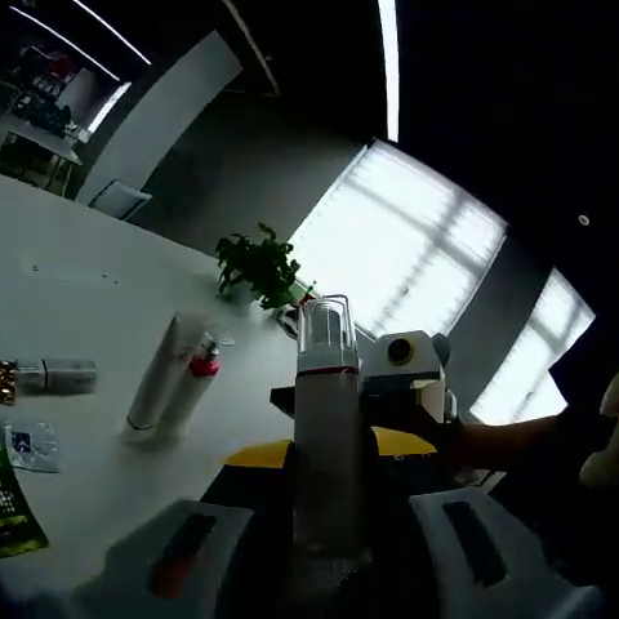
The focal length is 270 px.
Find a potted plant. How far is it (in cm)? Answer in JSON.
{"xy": [259, 267], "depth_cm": 104.5}
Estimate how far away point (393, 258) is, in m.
2.553
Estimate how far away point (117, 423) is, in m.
0.251
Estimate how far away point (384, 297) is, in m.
2.564
